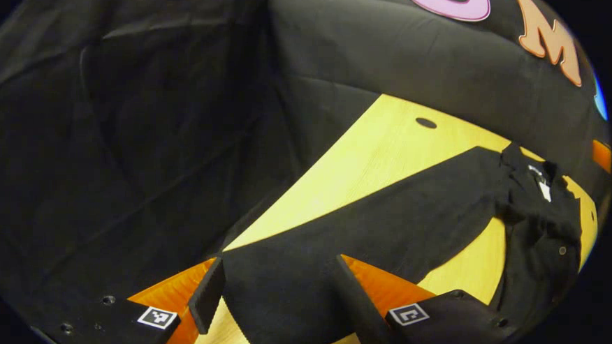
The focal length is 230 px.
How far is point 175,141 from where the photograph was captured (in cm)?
37.7

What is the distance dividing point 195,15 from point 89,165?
0.382 meters

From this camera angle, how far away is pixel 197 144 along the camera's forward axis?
0.434m

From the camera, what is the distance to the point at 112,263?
0.271m

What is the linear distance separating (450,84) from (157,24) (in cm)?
71.1

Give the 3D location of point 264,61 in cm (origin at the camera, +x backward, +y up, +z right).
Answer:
(-63.4, 41.3, -12.7)

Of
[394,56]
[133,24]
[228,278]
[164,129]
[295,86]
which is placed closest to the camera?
[228,278]

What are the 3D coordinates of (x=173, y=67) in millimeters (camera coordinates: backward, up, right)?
(-308, 219, -236)

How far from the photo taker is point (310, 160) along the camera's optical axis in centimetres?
86.6

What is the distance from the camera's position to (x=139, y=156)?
0.307 m

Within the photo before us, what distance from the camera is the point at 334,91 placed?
0.661 m

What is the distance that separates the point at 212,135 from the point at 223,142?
4.8 centimetres

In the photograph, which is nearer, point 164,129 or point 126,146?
point 126,146

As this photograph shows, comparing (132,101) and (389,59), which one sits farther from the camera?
(389,59)

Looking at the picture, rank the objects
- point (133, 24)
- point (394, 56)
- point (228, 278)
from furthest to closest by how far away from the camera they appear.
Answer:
point (394, 56), point (133, 24), point (228, 278)

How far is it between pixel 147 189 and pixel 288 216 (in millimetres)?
312

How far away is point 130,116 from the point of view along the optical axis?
26.5 cm

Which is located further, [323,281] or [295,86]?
[295,86]

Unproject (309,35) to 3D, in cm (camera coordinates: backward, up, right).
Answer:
(-57.5, 48.9, 2.7)

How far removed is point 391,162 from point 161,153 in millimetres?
400

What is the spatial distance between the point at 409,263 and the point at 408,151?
0.218 m

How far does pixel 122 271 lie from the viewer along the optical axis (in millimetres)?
294

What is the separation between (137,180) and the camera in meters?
0.314
